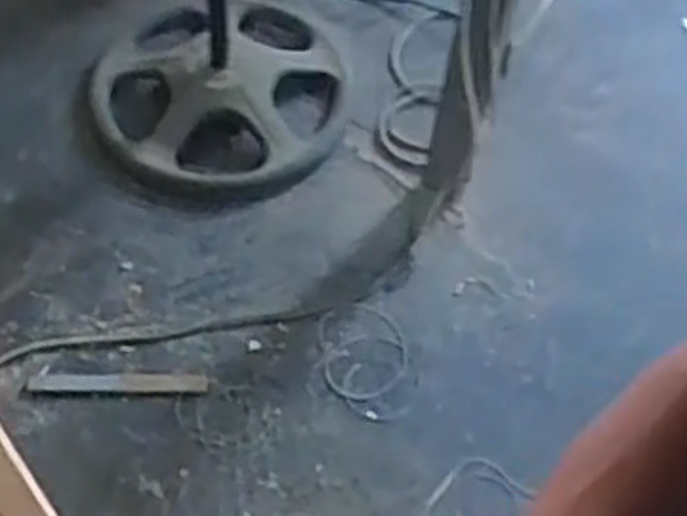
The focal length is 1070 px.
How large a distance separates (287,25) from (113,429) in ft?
2.766

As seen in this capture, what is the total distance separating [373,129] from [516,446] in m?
0.624

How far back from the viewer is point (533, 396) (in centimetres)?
160.1

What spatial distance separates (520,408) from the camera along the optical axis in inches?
62.85

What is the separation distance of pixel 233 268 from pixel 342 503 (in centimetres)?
41.5

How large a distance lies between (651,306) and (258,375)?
0.606 metres

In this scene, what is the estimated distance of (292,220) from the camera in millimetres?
1730

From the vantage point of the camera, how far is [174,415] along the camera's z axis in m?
1.546

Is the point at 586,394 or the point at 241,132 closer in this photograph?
the point at 586,394

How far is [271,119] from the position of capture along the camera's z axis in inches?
71.23

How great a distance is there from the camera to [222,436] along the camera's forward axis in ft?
5.024

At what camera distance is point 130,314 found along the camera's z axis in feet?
5.408

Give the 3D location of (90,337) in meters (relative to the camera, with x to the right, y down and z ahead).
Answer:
(-0.389, 0.122, 1.615)

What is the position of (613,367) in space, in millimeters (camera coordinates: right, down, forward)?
(389, 159, 1621)

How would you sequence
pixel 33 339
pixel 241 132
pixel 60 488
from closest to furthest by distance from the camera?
1. pixel 60 488
2. pixel 33 339
3. pixel 241 132

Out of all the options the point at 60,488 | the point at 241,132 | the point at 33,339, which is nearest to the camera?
the point at 60,488

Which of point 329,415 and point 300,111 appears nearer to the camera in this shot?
point 329,415

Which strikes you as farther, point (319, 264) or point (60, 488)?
point (319, 264)

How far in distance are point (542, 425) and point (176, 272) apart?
59.6 cm

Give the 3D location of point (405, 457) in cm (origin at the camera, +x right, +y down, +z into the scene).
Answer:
(8.5, 28.2, 153.5)

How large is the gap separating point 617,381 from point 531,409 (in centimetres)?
13.7

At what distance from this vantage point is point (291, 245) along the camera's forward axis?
1.700 m

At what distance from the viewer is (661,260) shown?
5.770 ft
